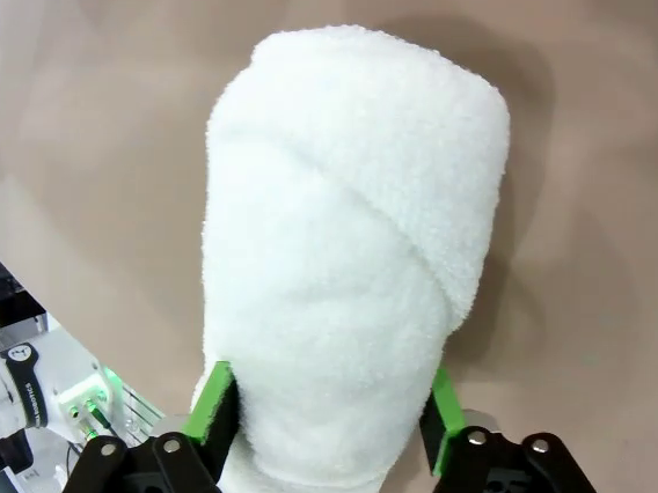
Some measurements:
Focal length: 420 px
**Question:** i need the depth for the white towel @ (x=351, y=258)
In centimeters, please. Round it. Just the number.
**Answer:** 10

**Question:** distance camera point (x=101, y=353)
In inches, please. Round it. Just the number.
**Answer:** 11

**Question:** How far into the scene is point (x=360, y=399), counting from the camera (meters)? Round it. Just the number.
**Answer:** 0.11

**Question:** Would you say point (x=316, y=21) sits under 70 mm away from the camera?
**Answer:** No

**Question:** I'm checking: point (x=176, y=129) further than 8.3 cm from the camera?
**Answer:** Yes

